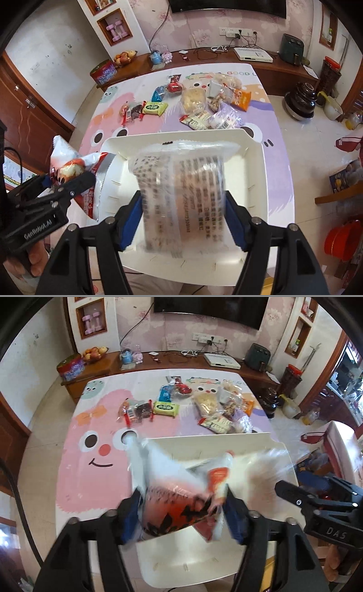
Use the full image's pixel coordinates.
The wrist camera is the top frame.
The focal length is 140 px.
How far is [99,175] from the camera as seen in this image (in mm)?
142

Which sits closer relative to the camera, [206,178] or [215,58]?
[206,178]

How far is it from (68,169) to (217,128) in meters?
0.26

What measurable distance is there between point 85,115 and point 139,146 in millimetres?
2118

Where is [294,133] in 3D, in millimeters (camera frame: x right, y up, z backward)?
(991, 195, -905)

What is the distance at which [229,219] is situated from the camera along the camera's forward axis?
0.09m

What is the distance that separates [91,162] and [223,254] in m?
0.26

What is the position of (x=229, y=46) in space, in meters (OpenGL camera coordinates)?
(0.485, 1.112, -1.013)

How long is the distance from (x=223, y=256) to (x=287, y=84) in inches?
57.97

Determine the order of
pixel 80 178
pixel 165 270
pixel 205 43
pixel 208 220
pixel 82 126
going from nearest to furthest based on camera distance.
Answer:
1. pixel 208 220
2. pixel 80 178
3. pixel 165 270
4. pixel 205 43
5. pixel 82 126

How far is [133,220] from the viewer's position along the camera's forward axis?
3.21 inches

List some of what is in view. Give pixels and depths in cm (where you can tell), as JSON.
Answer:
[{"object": "bin", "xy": [254, 181], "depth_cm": 21.7}, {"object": "clear packet", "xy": [182, 193]}]

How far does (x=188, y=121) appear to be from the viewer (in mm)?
335

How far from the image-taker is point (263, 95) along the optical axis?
0.33 meters

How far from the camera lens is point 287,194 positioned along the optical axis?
0.22 m

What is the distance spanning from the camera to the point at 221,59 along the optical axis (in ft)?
3.12

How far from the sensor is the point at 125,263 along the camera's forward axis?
0.555 feet

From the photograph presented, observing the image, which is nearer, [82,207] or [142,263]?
[82,207]
